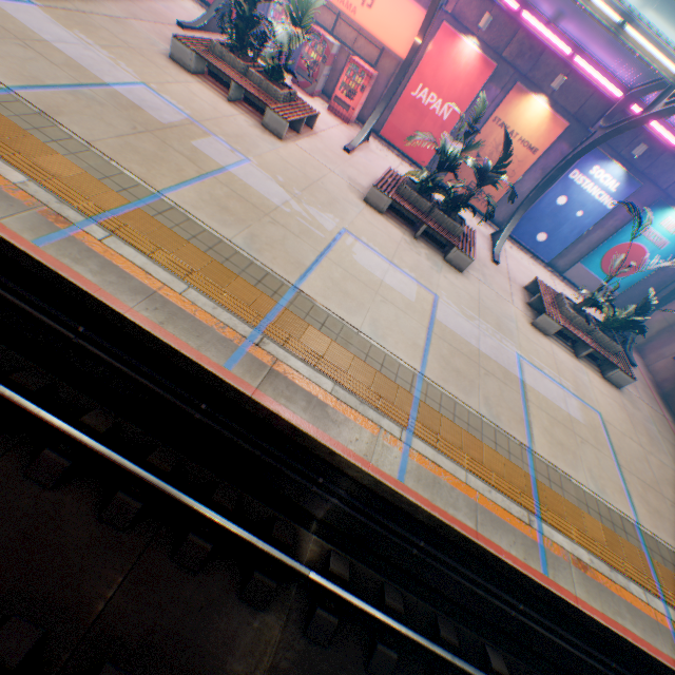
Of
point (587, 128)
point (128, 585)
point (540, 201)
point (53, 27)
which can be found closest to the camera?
point (128, 585)

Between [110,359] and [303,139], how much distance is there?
9.67 metres

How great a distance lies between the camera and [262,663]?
402cm

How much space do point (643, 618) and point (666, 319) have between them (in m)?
14.9

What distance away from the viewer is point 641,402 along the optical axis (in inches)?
473

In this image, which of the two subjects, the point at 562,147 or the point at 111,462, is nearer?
the point at 111,462

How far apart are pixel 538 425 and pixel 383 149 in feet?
43.6

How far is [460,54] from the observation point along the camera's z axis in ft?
42.6

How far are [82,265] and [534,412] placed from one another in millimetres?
9258

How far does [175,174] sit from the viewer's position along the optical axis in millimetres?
6770

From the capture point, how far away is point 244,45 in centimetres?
998

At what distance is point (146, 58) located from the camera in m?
9.20

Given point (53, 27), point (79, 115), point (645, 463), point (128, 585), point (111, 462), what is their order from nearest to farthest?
1. point (128, 585)
2. point (111, 462)
3. point (79, 115)
4. point (53, 27)
5. point (645, 463)

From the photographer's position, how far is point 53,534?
3.82 metres

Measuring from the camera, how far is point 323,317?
639cm

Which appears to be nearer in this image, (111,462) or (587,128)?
(111,462)

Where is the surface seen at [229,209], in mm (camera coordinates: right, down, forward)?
(-2226, -2639, 6949)

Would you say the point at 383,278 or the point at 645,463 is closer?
the point at 383,278

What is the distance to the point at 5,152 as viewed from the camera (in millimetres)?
5098

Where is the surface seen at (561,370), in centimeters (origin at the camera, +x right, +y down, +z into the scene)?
(681, 101, 1026)

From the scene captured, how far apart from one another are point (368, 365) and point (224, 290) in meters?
2.83

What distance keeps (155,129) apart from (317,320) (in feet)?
18.6

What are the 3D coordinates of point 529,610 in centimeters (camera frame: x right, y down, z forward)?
(315, 447, 553)
